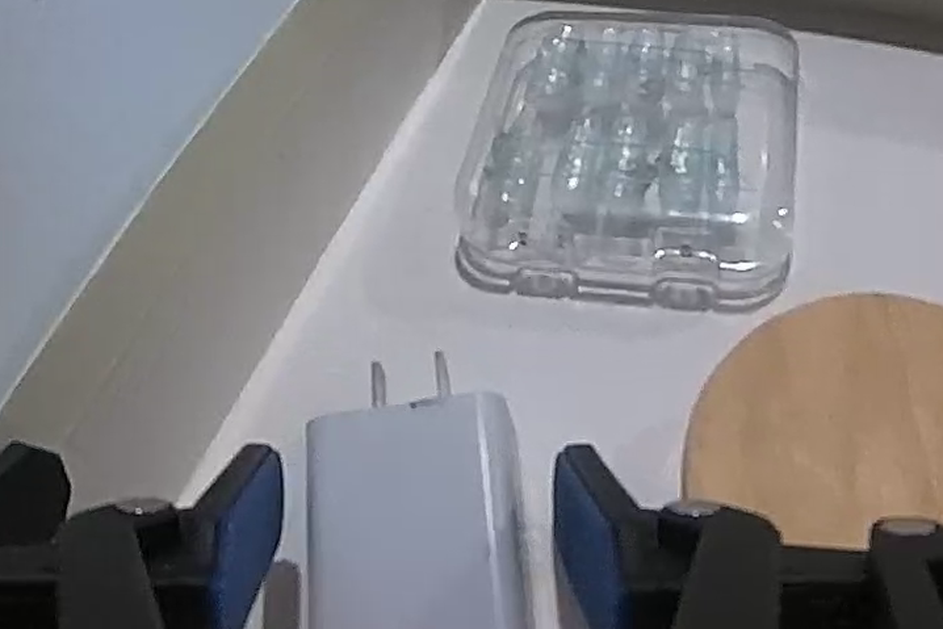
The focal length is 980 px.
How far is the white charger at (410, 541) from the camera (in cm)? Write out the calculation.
True span ≈ 3.6 cm
Opposite edges: (304, 550), (523, 533)
Apparent span = sqrt((523 - 304)^2 + (550 - 533)^2) = 220 px
Distance = focal length * true span / apparent span = 980 * 3.6 / 220 = 16.0 cm
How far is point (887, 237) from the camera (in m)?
0.19
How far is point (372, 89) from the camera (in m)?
0.24
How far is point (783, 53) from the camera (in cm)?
22.9
